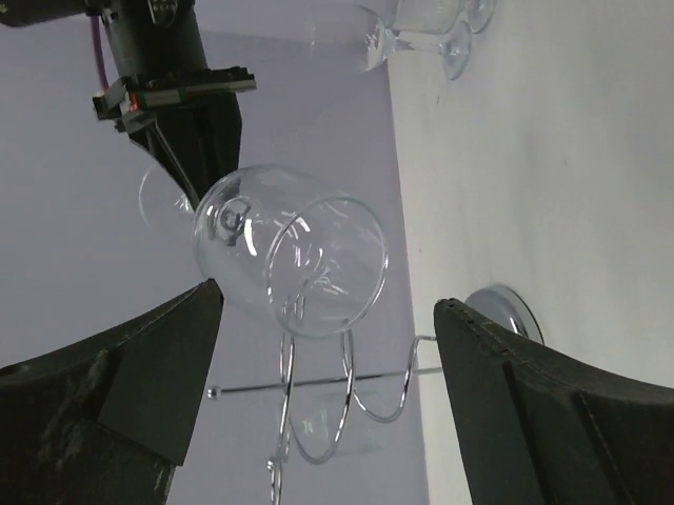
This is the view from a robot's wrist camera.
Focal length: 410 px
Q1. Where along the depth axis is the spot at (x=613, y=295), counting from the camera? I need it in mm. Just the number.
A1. 312

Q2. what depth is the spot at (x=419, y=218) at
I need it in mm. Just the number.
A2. 668

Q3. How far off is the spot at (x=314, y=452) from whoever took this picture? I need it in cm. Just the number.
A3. 63.5

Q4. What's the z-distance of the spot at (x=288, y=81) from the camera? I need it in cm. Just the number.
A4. 75.9

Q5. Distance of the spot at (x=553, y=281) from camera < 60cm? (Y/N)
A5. Y

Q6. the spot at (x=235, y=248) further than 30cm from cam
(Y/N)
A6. N

